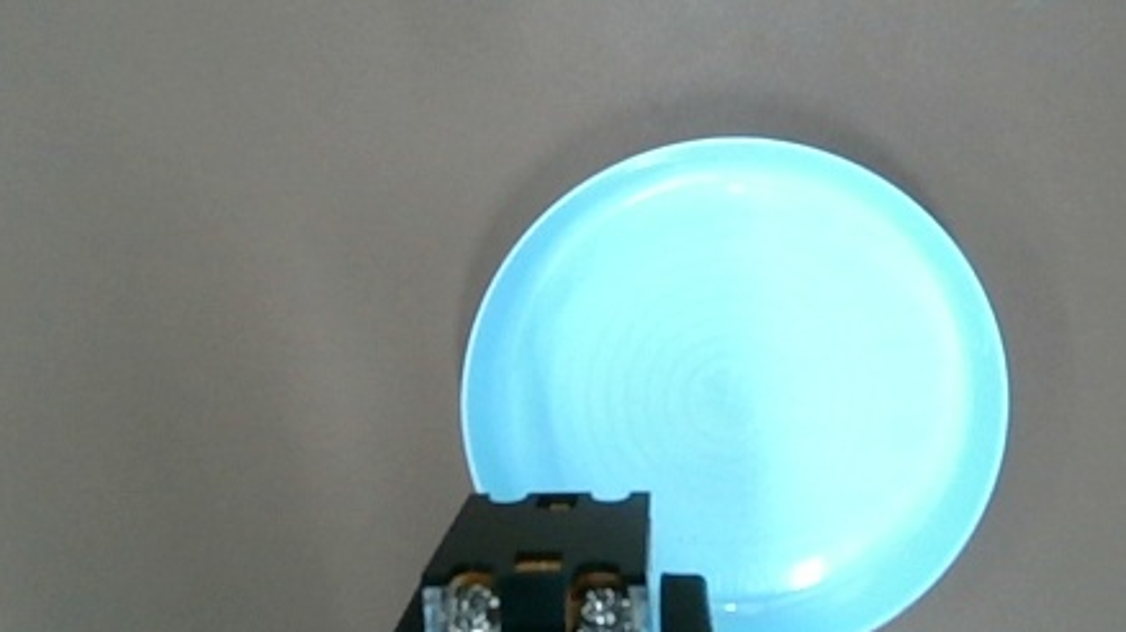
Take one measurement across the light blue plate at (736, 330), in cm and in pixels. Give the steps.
Actual span ≈ 18.3 cm
Edges: (533, 229), (967, 537)
Span in the image = √((967 − 533)² + (537 − 229)²) = 532 px
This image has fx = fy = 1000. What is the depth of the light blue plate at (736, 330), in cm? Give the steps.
Distance = focal length × actual span / span in the image = 1000 × 18.3 / 532 = 34.4 cm
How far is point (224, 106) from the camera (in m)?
0.346
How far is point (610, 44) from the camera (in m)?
0.341
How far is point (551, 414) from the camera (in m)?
0.355
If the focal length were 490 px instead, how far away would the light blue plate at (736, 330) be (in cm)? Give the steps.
Distance = focal length × actual span / span in the image = 490 × 18.3 / 532 = 16.9 cm
